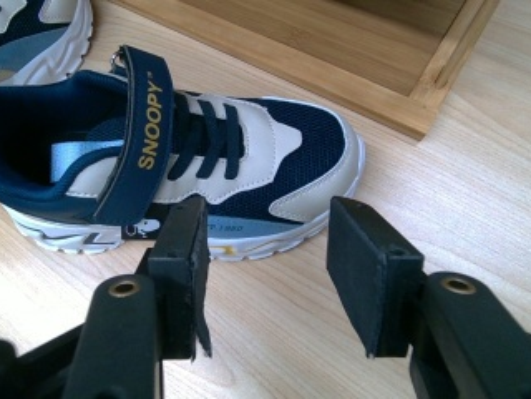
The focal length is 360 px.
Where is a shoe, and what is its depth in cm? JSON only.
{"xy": [196, 152], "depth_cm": 17.6}
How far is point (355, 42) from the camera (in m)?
0.261
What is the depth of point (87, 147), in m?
0.186
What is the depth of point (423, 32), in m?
0.257
